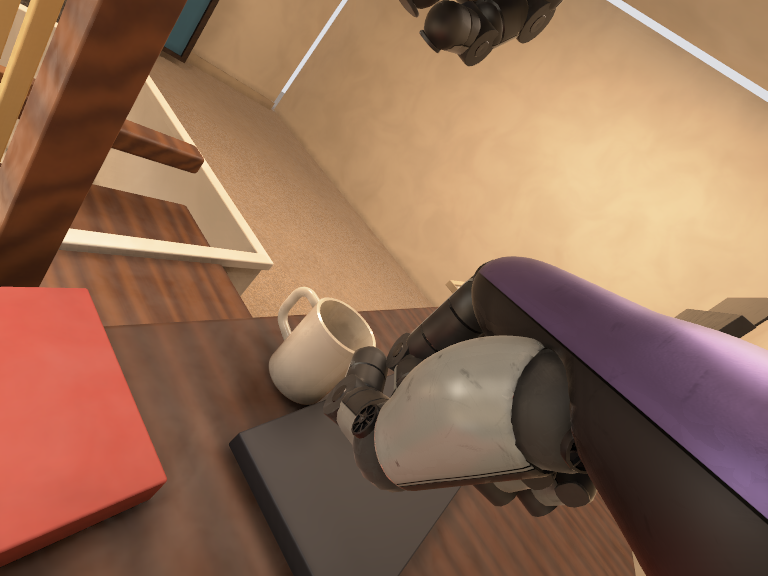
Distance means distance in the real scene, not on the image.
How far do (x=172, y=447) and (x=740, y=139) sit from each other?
11.977ft

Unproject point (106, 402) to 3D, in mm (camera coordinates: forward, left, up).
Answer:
(240, 176, -72)

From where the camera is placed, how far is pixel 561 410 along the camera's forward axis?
11.1cm

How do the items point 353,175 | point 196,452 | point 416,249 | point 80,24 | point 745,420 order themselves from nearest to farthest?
point 745,420
point 80,24
point 196,452
point 416,249
point 353,175

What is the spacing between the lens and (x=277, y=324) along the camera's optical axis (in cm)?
45.8

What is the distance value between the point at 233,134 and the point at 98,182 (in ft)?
6.13

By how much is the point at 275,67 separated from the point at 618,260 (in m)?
4.00

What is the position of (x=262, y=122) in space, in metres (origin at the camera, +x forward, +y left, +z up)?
(3.985, 1.276, 1.738)

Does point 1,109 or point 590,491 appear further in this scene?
point 1,109

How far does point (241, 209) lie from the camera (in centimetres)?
233.0

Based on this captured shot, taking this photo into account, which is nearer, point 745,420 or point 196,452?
point 745,420

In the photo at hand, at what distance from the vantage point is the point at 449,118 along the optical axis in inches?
141.83

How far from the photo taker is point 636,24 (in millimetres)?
2895

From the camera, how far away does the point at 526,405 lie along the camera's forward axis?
0.12 meters

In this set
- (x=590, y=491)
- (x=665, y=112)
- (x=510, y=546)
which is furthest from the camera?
(x=665, y=112)

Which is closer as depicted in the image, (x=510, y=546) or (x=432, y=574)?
(x=432, y=574)

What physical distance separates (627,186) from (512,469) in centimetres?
342.2

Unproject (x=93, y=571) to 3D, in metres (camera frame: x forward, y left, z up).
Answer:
(0.202, 0.155, -0.151)

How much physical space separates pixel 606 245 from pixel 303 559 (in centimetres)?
327.5

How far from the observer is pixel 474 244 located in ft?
11.35

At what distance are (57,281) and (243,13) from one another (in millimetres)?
4101

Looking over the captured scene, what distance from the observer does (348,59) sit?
4.18 metres

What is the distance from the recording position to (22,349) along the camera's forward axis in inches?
9.00
